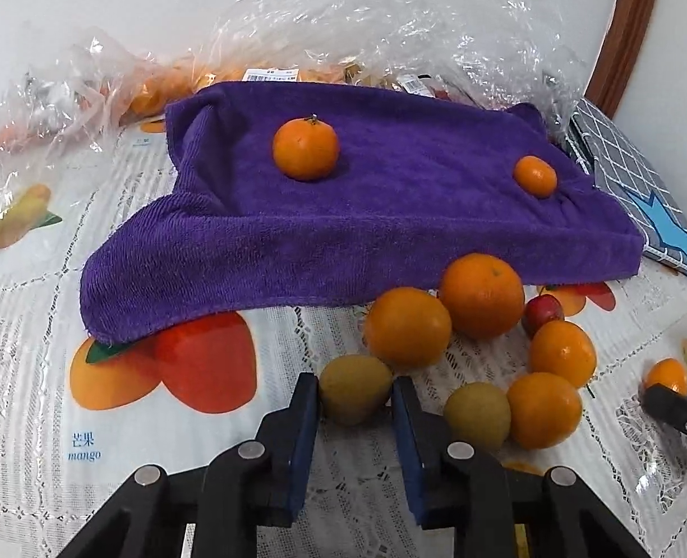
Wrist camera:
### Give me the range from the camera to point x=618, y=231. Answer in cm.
22.2 cm

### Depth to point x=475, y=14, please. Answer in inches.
11.8 in

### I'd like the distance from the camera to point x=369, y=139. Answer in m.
0.277 m

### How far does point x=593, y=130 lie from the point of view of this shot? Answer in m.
0.357 m

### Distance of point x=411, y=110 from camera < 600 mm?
yes

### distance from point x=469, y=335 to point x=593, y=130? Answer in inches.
17.0 in

